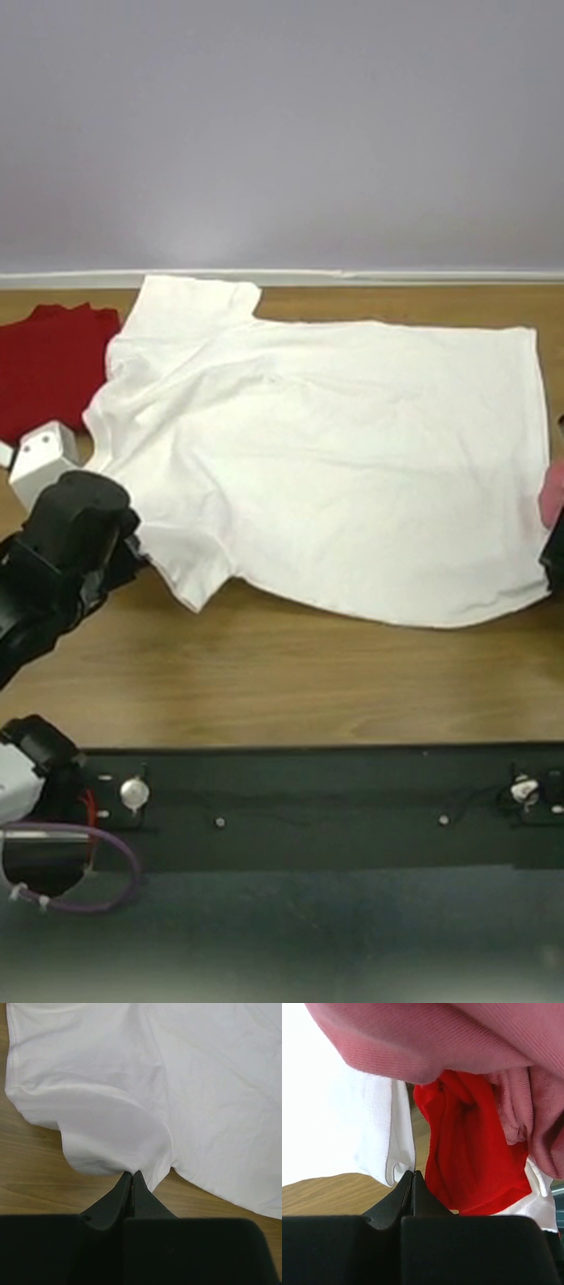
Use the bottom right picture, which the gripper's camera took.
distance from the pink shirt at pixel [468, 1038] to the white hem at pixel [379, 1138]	5.0 inches
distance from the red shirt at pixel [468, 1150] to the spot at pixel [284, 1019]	6.4 inches
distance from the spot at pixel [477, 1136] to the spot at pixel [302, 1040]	6.0 inches
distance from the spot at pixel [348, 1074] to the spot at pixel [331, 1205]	7.5 inches
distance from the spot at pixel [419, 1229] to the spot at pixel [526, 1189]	5.1 inches
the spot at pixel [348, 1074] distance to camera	7.1 inches
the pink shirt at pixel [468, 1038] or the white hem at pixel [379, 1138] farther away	the white hem
